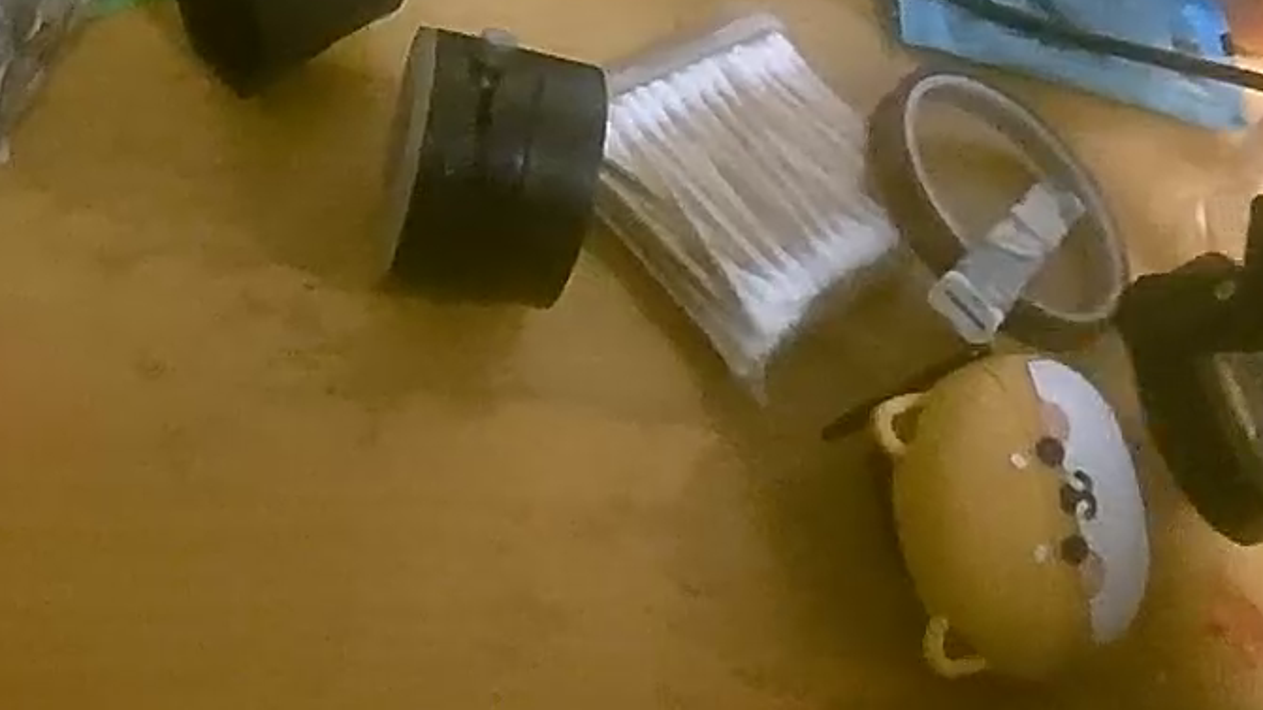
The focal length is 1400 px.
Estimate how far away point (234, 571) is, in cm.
29.1
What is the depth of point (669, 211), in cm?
33.1
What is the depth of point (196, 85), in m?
0.340
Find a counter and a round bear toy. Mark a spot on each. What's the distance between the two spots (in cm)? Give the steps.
Counter: at (198, 577), depth ≈ 28.9 cm
Round bear toy: at (1026, 530), depth ≈ 27.4 cm
Difference across the image ≈ 17.2 cm
Depth difference = 28.9 - 27.4 = 1.5 cm
Total distance = √(difference across the image² + depth difference²) = √(17.2² + 1.5²) = 17.3 cm
